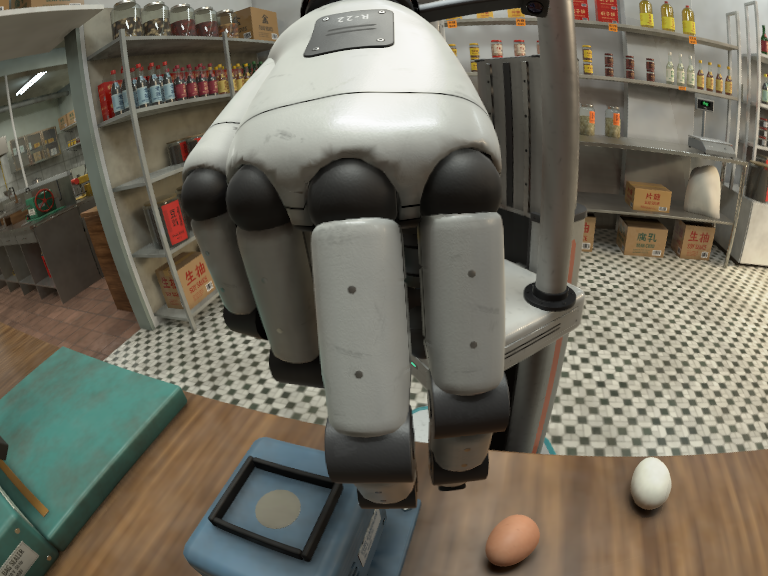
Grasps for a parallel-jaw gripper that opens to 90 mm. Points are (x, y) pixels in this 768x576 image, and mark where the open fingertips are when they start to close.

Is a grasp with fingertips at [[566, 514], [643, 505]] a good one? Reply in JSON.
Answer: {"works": false, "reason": "finger_hits_object"}

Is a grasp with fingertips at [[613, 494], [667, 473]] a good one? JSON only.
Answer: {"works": true}

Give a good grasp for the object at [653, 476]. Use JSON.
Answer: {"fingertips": [[612, 501], [672, 475]]}

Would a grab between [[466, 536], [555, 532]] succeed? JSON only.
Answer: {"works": false, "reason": "blocked"}

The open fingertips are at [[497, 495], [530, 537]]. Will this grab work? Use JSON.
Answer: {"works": false, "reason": "finger_hits_object"}

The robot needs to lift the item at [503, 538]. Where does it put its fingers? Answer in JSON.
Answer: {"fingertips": [[485, 521], [540, 568]]}

